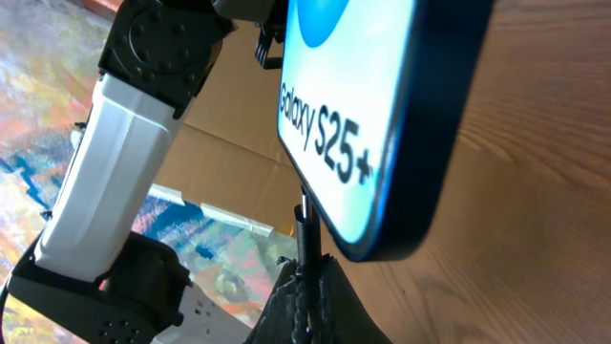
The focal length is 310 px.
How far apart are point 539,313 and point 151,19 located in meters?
0.427

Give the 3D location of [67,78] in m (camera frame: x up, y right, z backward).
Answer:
(0.248, -0.635, -0.827)

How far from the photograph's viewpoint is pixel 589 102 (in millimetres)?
346

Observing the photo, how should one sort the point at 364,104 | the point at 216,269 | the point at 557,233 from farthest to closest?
1. the point at 216,269
2. the point at 557,233
3. the point at 364,104

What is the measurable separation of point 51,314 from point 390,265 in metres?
0.475

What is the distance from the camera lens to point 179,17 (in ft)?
0.607

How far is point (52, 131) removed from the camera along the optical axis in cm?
84.4

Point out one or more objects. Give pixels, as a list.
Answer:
- cable (305,240)

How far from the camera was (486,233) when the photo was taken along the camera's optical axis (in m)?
0.401

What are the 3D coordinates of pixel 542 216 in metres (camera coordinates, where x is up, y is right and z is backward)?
(-0.051, 0.271, -0.346)

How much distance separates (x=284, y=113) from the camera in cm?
9.1

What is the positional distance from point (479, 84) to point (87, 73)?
37.17 inches

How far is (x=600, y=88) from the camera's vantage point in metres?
0.341

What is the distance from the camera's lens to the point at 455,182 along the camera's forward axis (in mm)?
486

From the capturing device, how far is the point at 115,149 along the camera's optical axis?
0.219m

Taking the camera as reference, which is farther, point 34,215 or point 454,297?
point 34,215

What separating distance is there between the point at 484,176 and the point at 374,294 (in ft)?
0.918

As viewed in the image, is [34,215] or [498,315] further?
[34,215]
